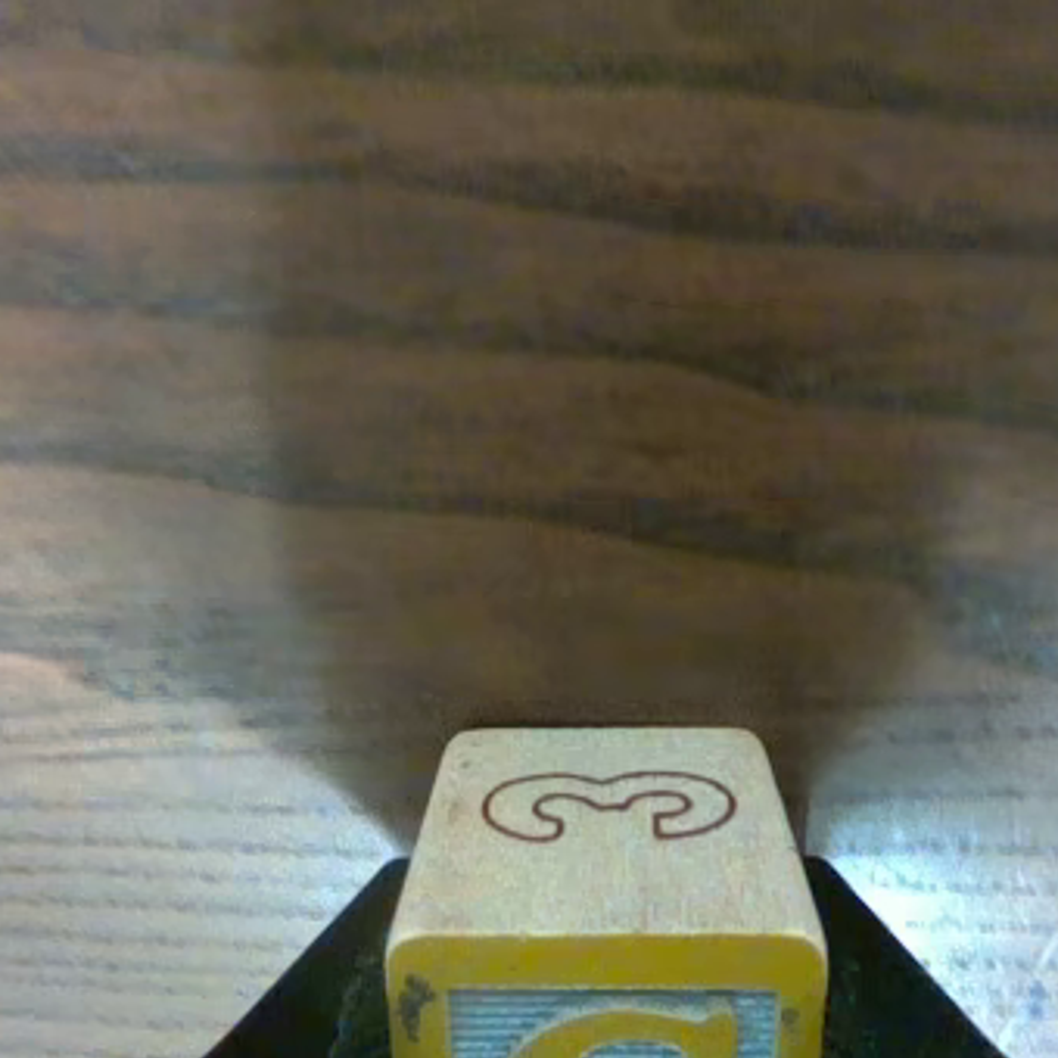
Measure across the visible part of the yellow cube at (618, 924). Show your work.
True span ≈ 3.0 cm
Edges: (396, 924), (816, 924)
Apparent span = 816 - 396 = 420 px
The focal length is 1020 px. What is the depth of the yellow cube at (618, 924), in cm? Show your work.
Distance from the camera = focal length · true span / apparent span = 1020 · 3.0 / 420 = 7.3 cm
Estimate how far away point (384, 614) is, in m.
0.093
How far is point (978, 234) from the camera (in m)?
0.078
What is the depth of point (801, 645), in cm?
9.2
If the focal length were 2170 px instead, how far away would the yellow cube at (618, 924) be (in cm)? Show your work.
Distance from the camera = focal length · true span / apparent span = 2170 · 3.0 / 420 = 15.5 cm
